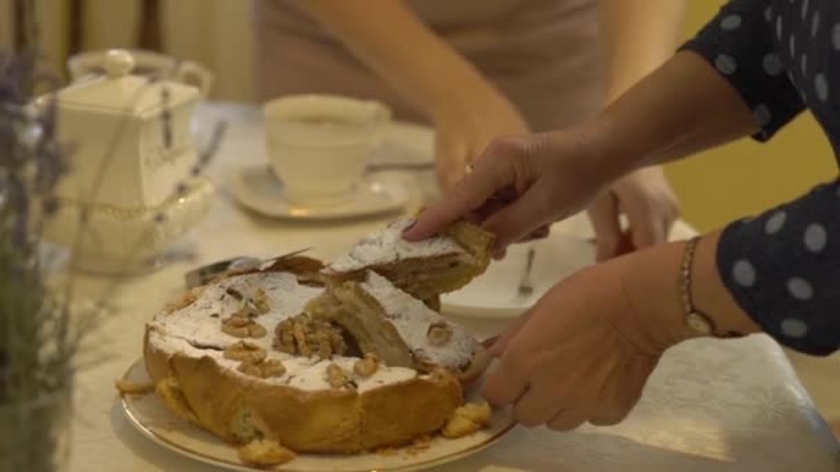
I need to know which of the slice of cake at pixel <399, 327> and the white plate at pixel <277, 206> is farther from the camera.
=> The white plate
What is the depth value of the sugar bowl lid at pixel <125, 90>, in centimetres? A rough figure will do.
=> About 161 centimetres
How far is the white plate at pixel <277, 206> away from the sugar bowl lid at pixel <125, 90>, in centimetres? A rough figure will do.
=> About 23 centimetres
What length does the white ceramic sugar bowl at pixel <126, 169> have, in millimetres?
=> About 176 millimetres
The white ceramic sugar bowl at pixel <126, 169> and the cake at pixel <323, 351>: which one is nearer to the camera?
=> The cake
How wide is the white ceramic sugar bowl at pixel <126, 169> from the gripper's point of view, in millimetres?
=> About 112 millimetres
